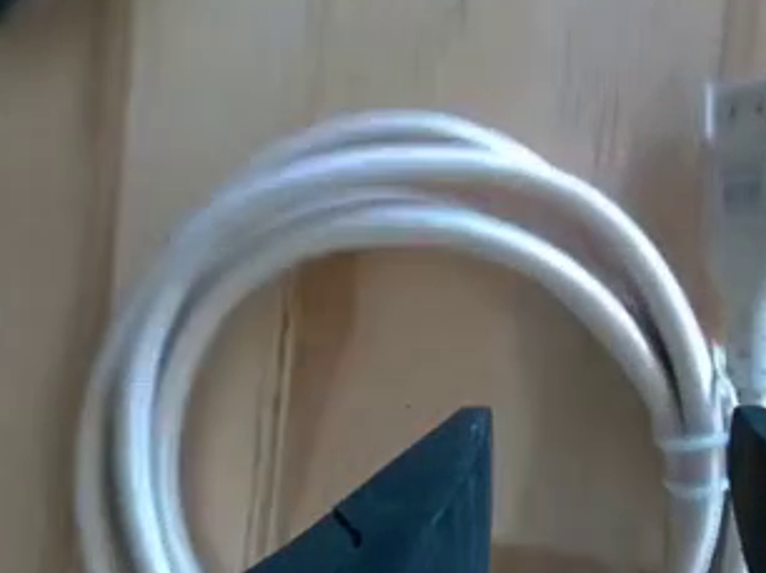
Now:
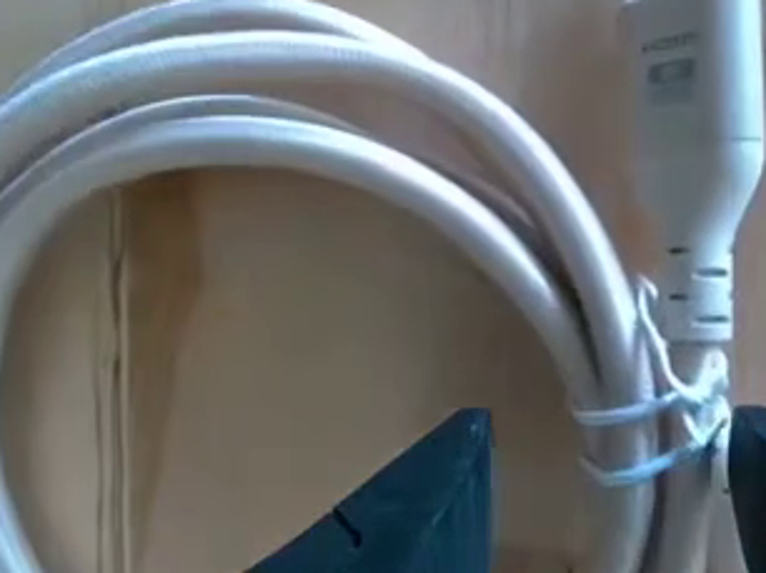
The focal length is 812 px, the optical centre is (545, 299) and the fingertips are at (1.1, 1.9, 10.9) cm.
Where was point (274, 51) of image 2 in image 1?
[432, 159]
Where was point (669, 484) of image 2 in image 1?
[731, 497]
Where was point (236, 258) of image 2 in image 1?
[386, 318]
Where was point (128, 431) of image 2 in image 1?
[281, 458]
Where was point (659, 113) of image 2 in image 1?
[731, 220]
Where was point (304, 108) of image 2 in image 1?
[454, 204]
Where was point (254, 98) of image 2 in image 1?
[414, 195]
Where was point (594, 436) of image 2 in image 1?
[675, 462]
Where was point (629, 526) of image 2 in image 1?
[700, 537]
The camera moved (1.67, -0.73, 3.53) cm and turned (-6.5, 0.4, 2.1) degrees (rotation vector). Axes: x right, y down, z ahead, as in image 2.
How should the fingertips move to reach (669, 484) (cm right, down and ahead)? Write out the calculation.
Match in image 1: (731, 497)
Lens distortion: small
With the camera's turn undone = (731, 497) rotated by (6.5, -0.4, -2.1) degrees = (727, 395)
Shift in y = 395 - 484 = -89 px
Pixels from centre = 395 - 299 = 96 px
Depth = (focal length · move down - pixels from centre · move ahead) / shift = (812 · (-0.73) - 96 · 3.53) / (-89) = (-592.76 - 338.88) / (-89) = -931.64 / (-89) = 10.5 cm
Right of the camera = (x - centre x) · depth / focal length = (669 - 545) · 10.5 / 812 = 1.6 cm
Down from the camera = (y - centre y) · depth / focal length = (484 - 299) · 10.5 / 812 = 2.4 cm
Offset = (right, down, depth) - fingertips = (1.6, 2.4, 10.5) - (1.1, 1.9, 10.9) = (0.5, 0.5, -0.4) cm
Between the fingers? yes
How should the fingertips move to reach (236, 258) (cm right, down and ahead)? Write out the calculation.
Match in image 1: (386, 318)
Lens distortion: small
With the camera's turn undone = (386, 318) rotated by (6.5, -0.4, -2.1) degrees = (379, 232)
Shift in x = 379 - 236 = 143 px
Pixels from centre = 379 - 545 = -166 px
Depth = (focal length · move right - pixels from centre · move ahead) / shift = (812 · 1.67 - (-166) · 3.53) / 143 = (1356.04 - (-585.98)) / 143 = 1942.02 / 143 = 13.6 cm
Right of the camera = (x - centre x) · depth / focal length = (236 - 545) · 13.6 / 812 = -5.2 cm
Down from the camera = (y - centre y) · depth / focal length = (258 - 299) · 13.6 / 812 = -0.7 cm
Offset = (right, down, depth) - fingertips = (-5.2, -0.7, 13.6) - (1.1, 1.9, 10.9) = (-6.3, -2.6, 2.7) cm
Between the fingers? no
